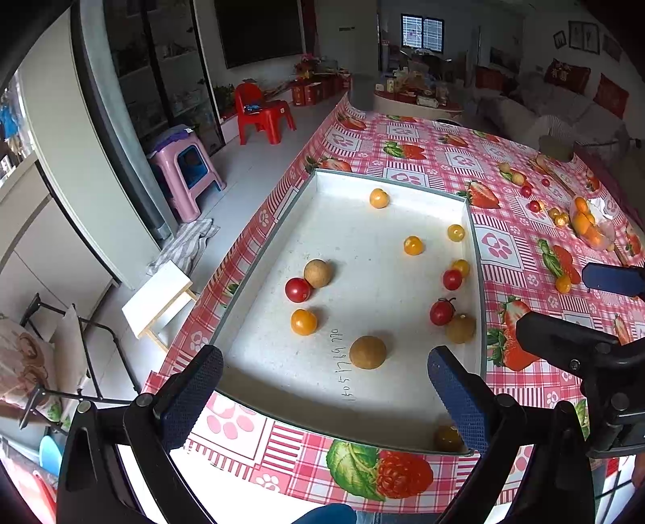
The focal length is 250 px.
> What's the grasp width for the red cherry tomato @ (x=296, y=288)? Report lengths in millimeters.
23 mm.
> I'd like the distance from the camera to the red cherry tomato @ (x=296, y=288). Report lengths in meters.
0.215 m.
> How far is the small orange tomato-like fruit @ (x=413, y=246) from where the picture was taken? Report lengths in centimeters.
24.7 cm.
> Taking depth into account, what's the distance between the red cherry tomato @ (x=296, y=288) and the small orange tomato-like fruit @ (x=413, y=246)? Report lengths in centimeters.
12.8 cm.
